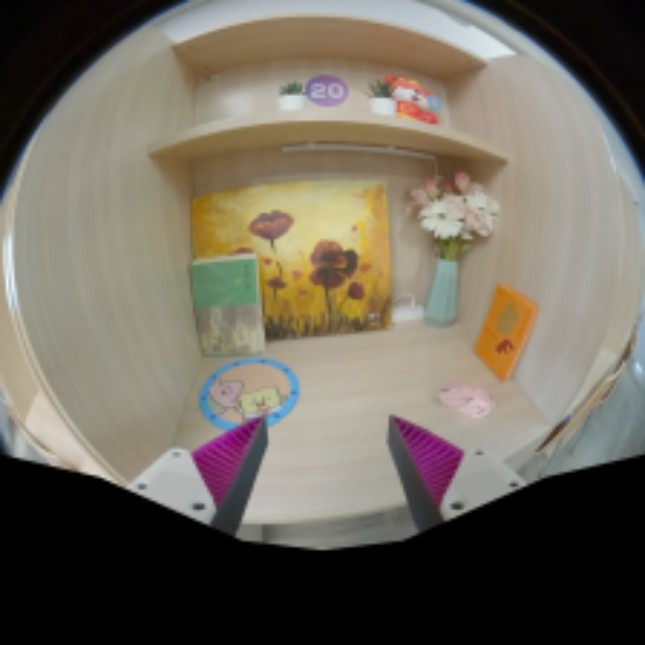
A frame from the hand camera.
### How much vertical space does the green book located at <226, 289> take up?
It stands 224 mm high.

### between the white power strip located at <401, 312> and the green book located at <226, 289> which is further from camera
The white power strip, I'd say.

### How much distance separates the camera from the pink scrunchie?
Depth: 393 mm.

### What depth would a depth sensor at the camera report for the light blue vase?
624 mm.

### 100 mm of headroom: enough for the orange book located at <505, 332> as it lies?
No.

